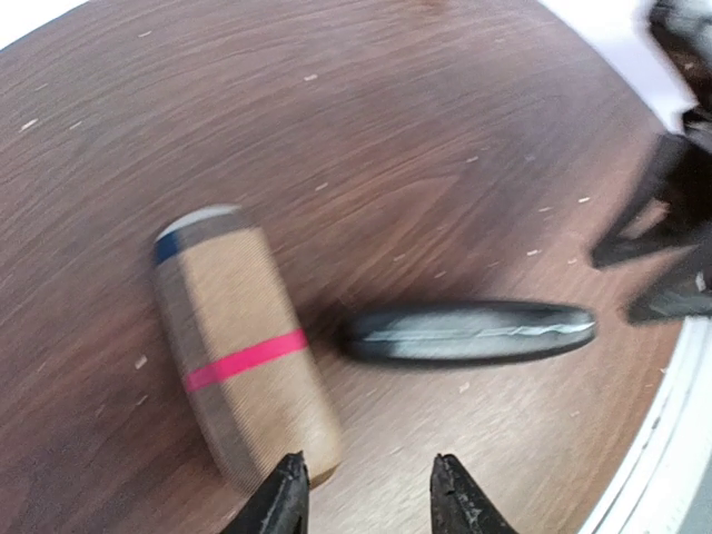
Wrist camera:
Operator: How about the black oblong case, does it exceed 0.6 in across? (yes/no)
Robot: yes
